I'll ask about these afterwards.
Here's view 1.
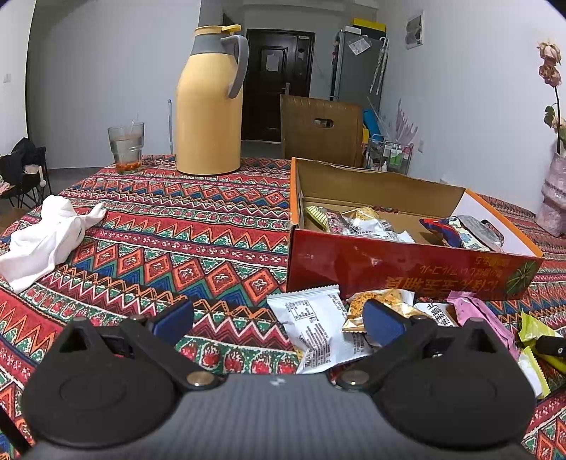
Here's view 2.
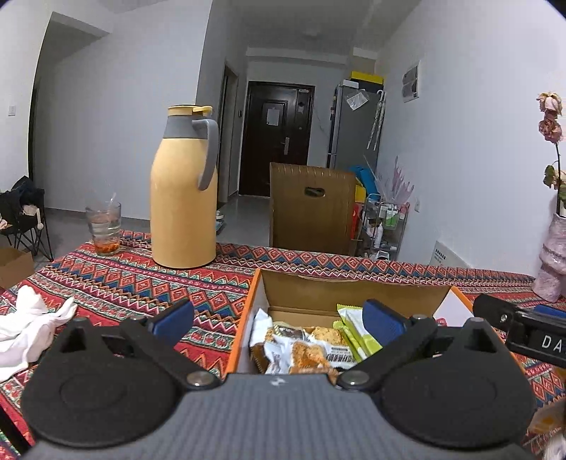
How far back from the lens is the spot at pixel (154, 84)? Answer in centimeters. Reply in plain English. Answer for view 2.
Along the camera's viewing axis, the spot at pixel (154, 84) is 221.5 centimeters out.
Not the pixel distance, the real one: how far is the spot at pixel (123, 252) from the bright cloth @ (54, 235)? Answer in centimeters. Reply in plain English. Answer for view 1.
Taking depth into account, the spot at pixel (123, 252) and the bright cloth @ (54, 235) are 9.3 centimeters apart.
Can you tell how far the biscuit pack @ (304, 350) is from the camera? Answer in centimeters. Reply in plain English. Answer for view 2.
The estimated depth of the biscuit pack @ (304, 350) from the camera is 22.4 centimeters.
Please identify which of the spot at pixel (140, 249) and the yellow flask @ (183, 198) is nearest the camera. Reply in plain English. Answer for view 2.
Between the yellow flask @ (183, 198) and the spot at pixel (140, 249), the nearer to the camera turns out to be the yellow flask @ (183, 198).
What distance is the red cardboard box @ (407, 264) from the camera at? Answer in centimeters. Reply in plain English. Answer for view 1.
Looking through the camera, the red cardboard box @ (407, 264) is about 20.5 centimeters away.
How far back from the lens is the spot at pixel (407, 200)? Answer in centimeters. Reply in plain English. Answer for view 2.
The picture puts the spot at pixel (407, 200) at a depth of 192.5 centimeters.
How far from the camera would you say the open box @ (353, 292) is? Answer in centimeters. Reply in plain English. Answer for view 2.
Looking through the camera, the open box @ (353, 292) is about 37.8 centimeters away.
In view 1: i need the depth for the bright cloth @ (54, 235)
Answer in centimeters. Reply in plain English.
Measured from the camera, the bright cloth @ (54, 235) is 22.2 centimeters away.
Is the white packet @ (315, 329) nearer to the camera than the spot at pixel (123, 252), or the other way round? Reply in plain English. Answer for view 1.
Comparing the spot at pixel (123, 252) and the white packet @ (315, 329), the smaller distance from the camera belongs to the white packet @ (315, 329).
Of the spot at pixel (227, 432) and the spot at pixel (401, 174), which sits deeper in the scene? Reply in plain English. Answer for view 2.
Of the spot at pixel (227, 432) and the spot at pixel (401, 174), the more remote from the camera is the spot at pixel (401, 174).
